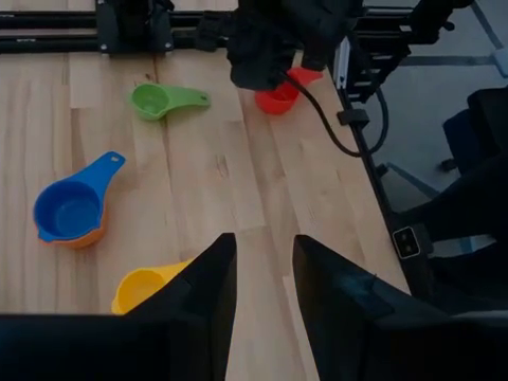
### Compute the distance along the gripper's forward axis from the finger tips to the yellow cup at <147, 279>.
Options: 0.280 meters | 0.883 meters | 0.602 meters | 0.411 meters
0.280 meters

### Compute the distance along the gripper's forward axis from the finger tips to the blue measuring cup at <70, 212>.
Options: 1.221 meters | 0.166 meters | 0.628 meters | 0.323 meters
0.323 meters

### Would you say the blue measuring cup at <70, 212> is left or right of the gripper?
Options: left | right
left

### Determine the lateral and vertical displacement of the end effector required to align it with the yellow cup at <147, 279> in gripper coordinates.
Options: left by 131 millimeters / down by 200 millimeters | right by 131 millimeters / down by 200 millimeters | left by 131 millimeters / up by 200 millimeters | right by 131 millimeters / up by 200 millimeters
left by 131 millimeters / down by 200 millimeters

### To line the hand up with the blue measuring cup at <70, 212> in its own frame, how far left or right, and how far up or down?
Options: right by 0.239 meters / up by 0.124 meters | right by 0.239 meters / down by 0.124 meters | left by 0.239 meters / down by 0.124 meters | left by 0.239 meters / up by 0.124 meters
left by 0.239 meters / down by 0.124 meters

